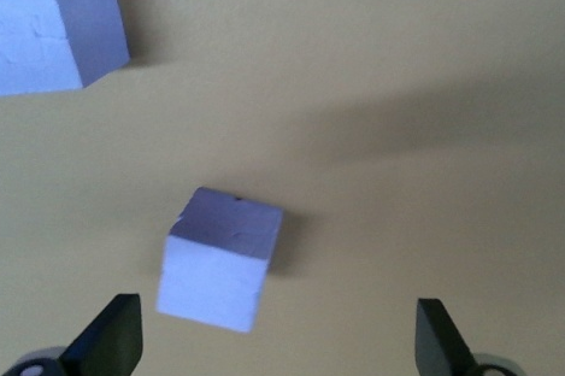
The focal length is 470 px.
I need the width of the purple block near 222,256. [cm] The width across the purple block near 222,256 works out to 6.1cm.
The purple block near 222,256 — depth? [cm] Looking through the camera, the purple block near 222,256 is about 26.9cm away.
